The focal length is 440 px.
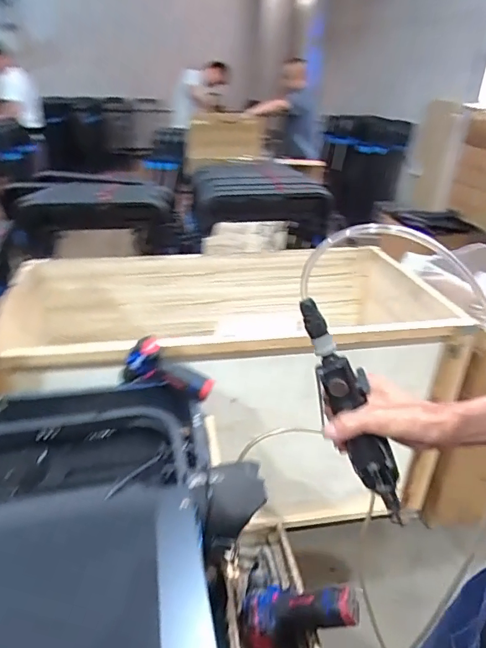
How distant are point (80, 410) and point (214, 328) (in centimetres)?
77.5

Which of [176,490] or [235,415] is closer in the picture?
[176,490]

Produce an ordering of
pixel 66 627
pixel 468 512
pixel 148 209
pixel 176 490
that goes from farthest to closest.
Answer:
1. pixel 468 512
2. pixel 148 209
3. pixel 176 490
4. pixel 66 627

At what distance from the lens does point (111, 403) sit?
1040 millimetres

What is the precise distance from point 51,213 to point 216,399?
0.85 metres

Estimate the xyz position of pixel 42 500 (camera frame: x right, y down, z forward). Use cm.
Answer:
(-26.4, 23.3, 57.7)

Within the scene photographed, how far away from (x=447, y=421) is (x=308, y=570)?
3.872 feet

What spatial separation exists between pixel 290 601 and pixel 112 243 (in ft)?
4.26

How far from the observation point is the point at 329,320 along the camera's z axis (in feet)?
5.84

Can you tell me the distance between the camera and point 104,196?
1435 mm

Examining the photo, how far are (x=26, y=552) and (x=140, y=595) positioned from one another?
0.461ft

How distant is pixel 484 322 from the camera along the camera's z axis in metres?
1.21

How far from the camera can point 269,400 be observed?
3.951ft

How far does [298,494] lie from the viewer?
142.9 centimetres

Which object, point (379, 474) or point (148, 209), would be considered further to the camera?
point (148, 209)

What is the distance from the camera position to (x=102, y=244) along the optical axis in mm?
1622

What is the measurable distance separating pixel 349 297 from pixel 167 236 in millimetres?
745

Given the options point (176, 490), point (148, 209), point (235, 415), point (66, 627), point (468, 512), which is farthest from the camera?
point (468, 512)

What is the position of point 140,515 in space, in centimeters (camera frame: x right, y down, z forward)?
(-12.8, 23.9, 54.5)

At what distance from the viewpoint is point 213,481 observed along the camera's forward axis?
65.6cm

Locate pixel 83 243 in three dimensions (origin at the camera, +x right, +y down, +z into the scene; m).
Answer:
(-0.589, -0.298, 1.621)

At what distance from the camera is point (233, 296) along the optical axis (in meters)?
1.68

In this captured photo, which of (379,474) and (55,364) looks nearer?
(379,474)
